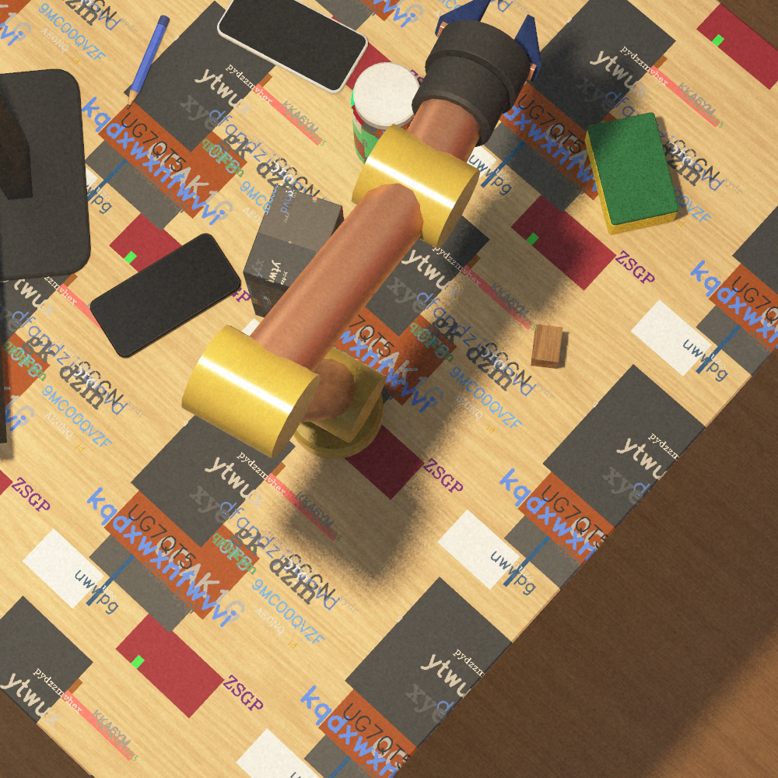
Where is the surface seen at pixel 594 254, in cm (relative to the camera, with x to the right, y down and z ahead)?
(20.9, -13.7, 208.0)

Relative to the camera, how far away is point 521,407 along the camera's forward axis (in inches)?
80.62

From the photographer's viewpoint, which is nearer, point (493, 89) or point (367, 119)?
point (493, 89)

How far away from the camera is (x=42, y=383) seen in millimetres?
2058

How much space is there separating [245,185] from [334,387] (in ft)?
1.266

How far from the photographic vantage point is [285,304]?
1.580m

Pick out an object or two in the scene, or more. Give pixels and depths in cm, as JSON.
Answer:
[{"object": "block", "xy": [546, 346], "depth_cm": 203.0}, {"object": "sponge", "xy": [631, 173], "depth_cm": 205.7}]

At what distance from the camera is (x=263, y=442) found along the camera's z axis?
1.540m

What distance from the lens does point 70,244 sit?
207.8 cm

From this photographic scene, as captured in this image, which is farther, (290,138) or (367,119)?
(290,138)

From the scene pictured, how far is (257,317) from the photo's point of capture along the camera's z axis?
81.50 inches

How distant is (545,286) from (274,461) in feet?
1.070

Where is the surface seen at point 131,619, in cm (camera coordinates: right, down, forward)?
(-25.2, 22.6, 200.7)

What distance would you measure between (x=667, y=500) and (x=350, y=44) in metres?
1.077

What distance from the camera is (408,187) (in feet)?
5.380

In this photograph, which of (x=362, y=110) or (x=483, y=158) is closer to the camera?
(x=362, y=110)

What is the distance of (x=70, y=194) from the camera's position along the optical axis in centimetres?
208.9

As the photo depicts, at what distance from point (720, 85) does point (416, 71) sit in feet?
1.031
